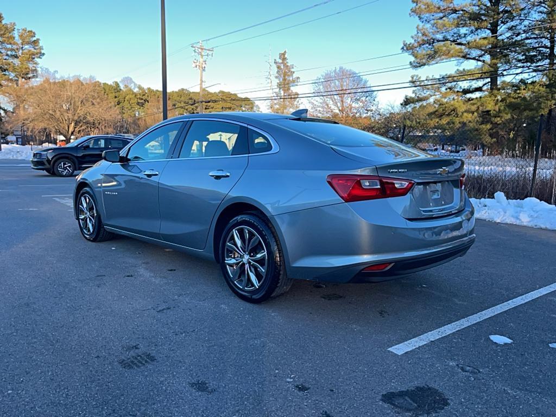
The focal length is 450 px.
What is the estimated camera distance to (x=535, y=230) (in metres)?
7.28

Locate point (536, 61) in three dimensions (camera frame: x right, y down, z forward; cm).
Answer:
(1515, -862, 2627)

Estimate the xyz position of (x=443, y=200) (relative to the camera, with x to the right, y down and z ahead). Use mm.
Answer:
(1334, -68, 3611)

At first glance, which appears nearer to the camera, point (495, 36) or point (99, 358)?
point (99, 358)

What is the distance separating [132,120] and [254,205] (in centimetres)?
5817

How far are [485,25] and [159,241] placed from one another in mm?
27922

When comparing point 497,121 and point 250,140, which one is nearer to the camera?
point 250,140

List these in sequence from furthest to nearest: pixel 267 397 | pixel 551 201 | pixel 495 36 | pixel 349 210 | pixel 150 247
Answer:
pixel 495 36 > pixel 551 201 > pixel 150 247 > pixel 349 210 > pixel 267 397

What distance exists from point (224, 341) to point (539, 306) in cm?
275

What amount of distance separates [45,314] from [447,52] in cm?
2843

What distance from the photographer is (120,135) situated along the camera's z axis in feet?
61.9

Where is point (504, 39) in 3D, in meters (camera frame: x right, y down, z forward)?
(13.51, -10.07, 26.73)

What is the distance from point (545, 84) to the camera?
25016mm

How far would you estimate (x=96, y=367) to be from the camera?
2773mm

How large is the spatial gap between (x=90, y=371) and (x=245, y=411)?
3.41 feet

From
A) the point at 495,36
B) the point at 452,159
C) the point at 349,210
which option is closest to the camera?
the point at 349,210

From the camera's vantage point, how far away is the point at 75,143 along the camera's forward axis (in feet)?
56.7

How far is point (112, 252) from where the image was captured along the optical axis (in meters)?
5.51

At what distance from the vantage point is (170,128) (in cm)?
492

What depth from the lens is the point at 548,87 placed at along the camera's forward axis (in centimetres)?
2453

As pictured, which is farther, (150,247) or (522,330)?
(150,247)

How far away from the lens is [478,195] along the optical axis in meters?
10.5

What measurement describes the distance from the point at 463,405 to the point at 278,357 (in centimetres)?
113
